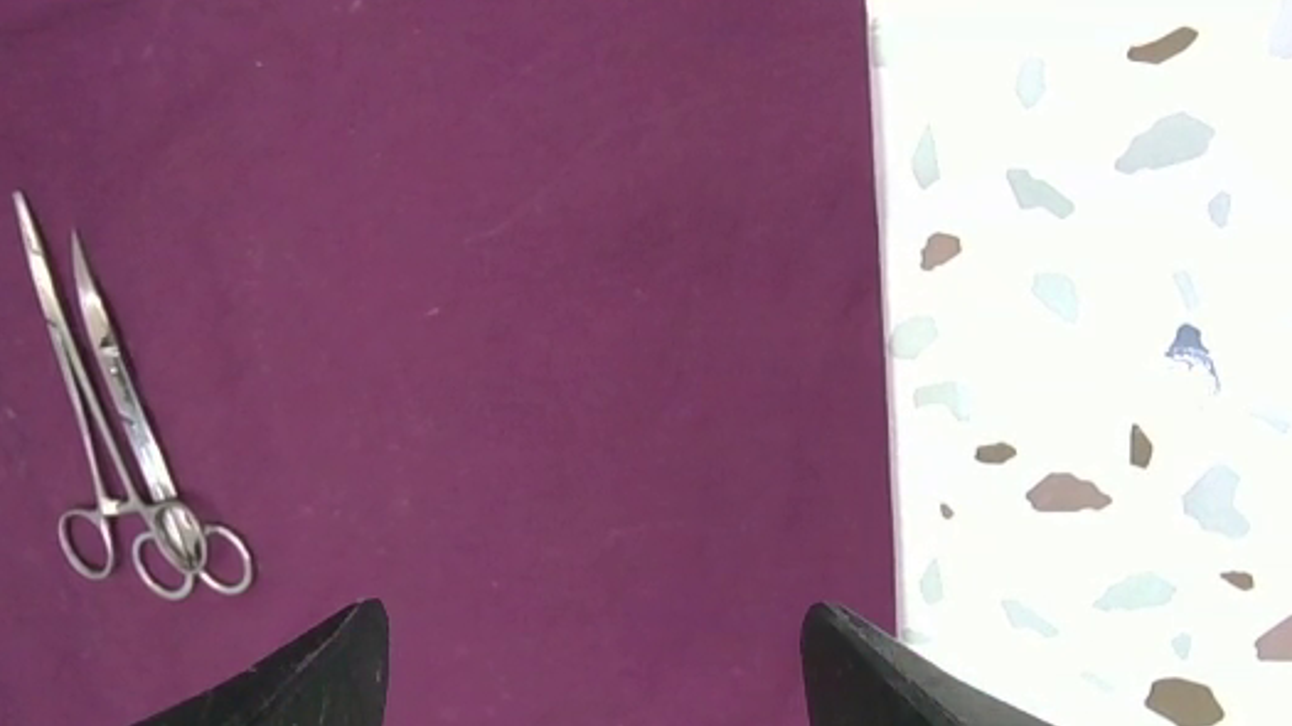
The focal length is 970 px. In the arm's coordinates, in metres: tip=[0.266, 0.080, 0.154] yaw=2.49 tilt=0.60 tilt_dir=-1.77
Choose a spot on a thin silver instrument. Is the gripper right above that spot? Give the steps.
Thin silver instrument: at (175, 532)
Spot straight below the gripper: (739, 410)
Offset right in the picture ~ -0.204 m
Offset up in the picture ~ -0.061 m
Picture right, in the arm's axes = (cos(yaw), sin(yaw)) = (cos(2.49), sin(2.49)) = (-0.795, 0.606)
Picture up, in the arm's axes = (-sin(yaw), cos(yaw)) = (-0.606, -0.795)
Move = offset right * picture right + offset up * picture up = -0.204 * (-0.795, 0.606) + (-0.061) * (-0.606, -0.795) = (0.199, -0.075) m
Goal = tip + move = (0.266, 0.080) + (0.199, -0.075) = (0.465, 0.005) m
Length of the move = sqrt(0.199**2 + (-0.075)**2) = 0.213 m
Lined up (within 0.02 m)? 0.213 >= 0.02, so no
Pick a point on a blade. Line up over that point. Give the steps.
Blade: at (94, 311)
Spot straight below the gripper: (739, 410)
Offset right in the picture ~ -0.220 m
Offset up in the picture ~ 0.020 m
Picture right, in the arm's axes = (cos(yaw), sin(yaw)) = (cos(2.49), sin(2.49)) = (-0.795, 0.606)
Picture up, in the arm's axes = (-sin(yaw), cos(yaw)) = (-0.606, -0.795)
Move = offset right * picture right + offset up * picture up = -0.220 * (-0.795, 0.606) + 0.020 * (-0.606, -0.795) = (0.163, -0.149) m
Goal = tip + move = (0.266, 0.080) + (0.163, -0.149) = (0.429, -0.069) m
Length of the move = sqrt(0.163**2 + (-0.149)**2) = 0.221 m
Lined up before the move (within 0.02 m)? 0.221 >= 0.02, so no
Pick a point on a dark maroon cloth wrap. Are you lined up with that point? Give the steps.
Dark maroon cloth wrap: at (471, 210)
Spot straight below the gripper: (739, 410)
Offset right in the picture ~ -0.080 m
Offset up in the picture ~ 0.054 m
Picture right, in the arm's axes = (cos(yaw), sin(yaw)) = (cos(2.49), sin(2.49)) = (-0.795, 0.606)
Picture up, in the arm's axes = (-sin(yaw), cos(yaw)) = (-0.606, -0.795)
Move = offset right * picture right + offset up * picture up = -0.080 * (-0.795, 0.606) + 0.054 * (-0.606, -0.795) = (0.031, -0.091) m
Goal = tip + move = (0.266, 0.080) + (0.031, -0.091) = (0.297, -0.011) m
Length of the move = sqrt(0.031**2 + (-0.091)**2) = 0.096 m
Lined up (within 0.02 m)? 0.096 >= 0.02, so no
